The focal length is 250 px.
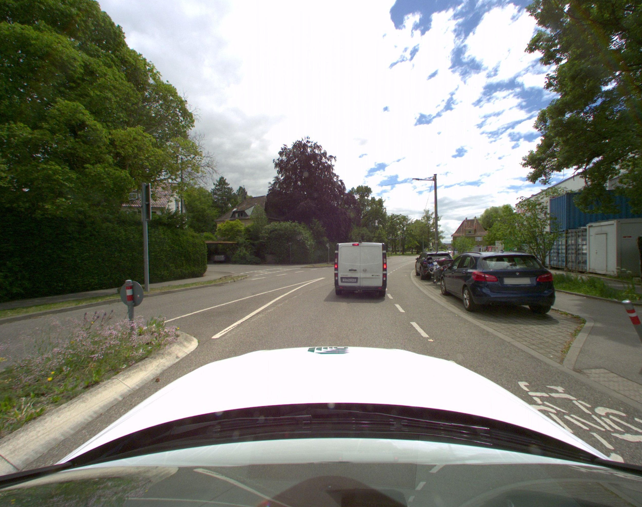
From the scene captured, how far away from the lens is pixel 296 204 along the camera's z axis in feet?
147

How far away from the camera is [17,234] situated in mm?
9426

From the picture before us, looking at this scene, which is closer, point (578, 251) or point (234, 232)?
point (578, 251)

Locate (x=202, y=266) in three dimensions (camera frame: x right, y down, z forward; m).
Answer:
(-8.26, 0.88, 17.35)

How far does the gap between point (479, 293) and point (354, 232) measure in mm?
46723

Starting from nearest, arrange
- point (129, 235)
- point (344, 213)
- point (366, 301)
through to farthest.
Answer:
point (366, 301) < point (129, 235) < point (344, 213)

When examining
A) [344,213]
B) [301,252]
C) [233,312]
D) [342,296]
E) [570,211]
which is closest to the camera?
[233,312]

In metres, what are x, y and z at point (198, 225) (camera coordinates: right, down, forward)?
(-27.13, -6.09, 54.98)

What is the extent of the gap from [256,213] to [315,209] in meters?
9.86

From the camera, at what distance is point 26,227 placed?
959 cm

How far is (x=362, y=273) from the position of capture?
8.30m

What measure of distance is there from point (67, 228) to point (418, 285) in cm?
1580

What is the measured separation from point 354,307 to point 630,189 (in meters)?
9.50

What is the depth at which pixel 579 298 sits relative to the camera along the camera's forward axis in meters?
7.25

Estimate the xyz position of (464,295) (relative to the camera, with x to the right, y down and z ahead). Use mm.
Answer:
(3925, 1128, 6709)

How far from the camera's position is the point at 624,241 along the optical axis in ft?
39.7

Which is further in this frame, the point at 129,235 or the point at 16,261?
the point at 129,235

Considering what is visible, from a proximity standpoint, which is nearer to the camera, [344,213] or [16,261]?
[16,261]

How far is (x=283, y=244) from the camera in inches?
1274

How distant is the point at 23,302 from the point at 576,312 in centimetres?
1713

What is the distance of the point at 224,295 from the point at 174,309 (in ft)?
7.65

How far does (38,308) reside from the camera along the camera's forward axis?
25.1 ft

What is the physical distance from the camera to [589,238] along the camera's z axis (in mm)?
14265
